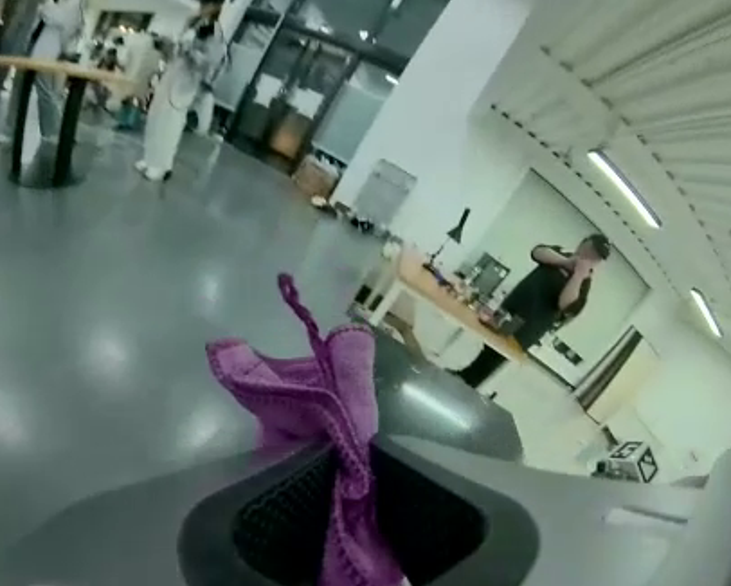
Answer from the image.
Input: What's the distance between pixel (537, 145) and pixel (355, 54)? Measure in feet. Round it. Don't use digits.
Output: ten feet
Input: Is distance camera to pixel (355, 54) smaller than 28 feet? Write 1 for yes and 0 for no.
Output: 1
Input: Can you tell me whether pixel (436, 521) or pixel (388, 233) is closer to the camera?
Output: pixel (436, 521)
